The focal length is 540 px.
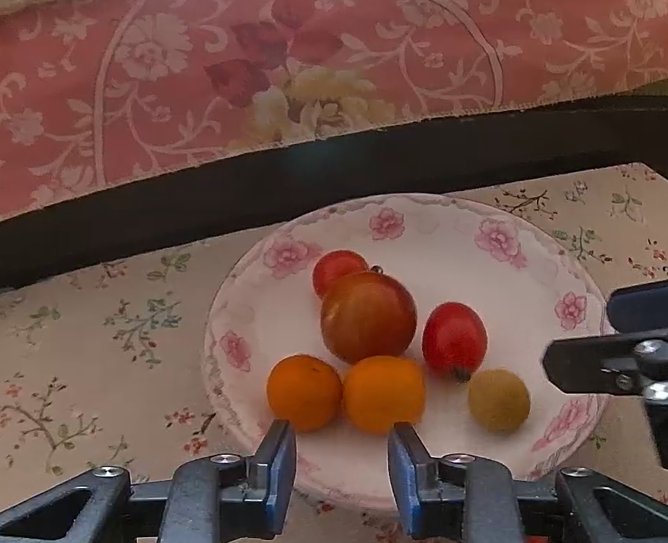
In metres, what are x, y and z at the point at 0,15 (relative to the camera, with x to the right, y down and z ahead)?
(-0.197, -0.156, 0.251)

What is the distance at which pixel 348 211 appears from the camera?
11.67 inches

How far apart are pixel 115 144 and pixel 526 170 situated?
0.889ft

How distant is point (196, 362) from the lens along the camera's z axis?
26.4cm

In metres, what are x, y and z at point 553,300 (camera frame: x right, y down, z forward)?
(0.107, 0.013, 0.250)

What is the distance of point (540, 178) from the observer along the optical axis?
0.37 meters

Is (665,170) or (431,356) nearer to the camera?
(431,356)

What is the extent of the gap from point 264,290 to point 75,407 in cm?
11.5

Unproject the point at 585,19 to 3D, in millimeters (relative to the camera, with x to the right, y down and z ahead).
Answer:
(165, -170, 304)

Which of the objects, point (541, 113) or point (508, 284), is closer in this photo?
point (508, 284)

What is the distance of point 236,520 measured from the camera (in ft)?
0.32

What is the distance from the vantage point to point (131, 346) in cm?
27.5

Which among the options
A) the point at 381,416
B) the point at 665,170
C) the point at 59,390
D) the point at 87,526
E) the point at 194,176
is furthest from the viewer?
the point at 665,170

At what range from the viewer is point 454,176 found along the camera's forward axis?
349 millimetres

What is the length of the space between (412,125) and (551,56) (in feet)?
0.35

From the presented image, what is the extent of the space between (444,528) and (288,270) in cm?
19.4

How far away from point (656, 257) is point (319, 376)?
0.23 metres

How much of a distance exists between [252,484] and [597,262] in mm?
261

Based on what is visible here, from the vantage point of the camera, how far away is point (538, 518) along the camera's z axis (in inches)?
3.58

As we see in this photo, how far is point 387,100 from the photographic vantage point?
1.030ft

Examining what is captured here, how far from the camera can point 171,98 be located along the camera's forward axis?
0.958 feet

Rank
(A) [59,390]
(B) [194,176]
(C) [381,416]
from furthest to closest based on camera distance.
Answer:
(B) [194,176]
(A) [59,390]
(C) [381,416]

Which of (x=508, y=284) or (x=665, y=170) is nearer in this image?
(x=508, y=284)
